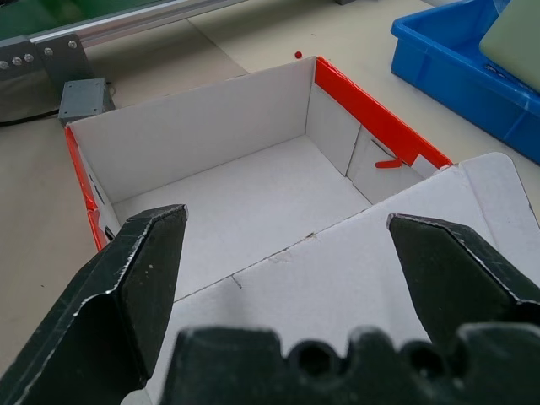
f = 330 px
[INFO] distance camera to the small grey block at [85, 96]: 0.310 metres
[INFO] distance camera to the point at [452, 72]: 0.348 metres
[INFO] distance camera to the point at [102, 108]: 0.303 metres
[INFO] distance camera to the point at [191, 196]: 0.284 metres
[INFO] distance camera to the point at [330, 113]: 0.286 metres
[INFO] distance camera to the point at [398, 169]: 0.236 metres
